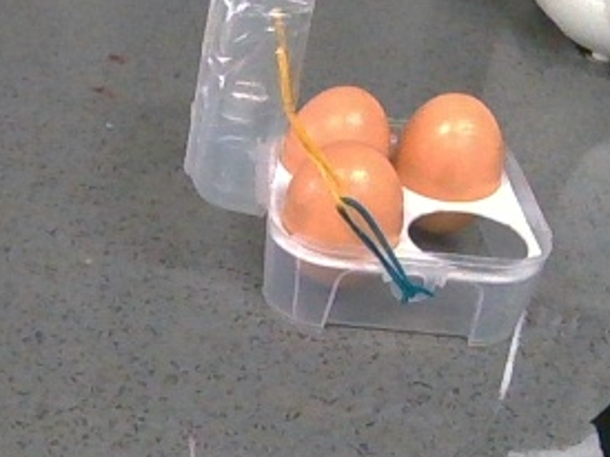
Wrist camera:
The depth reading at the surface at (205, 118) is 28.5 cm.
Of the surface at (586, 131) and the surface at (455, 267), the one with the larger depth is the surface at (586, 131).
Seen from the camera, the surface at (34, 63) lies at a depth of 48.7 cm.
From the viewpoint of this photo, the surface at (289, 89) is 26.9 cm away.
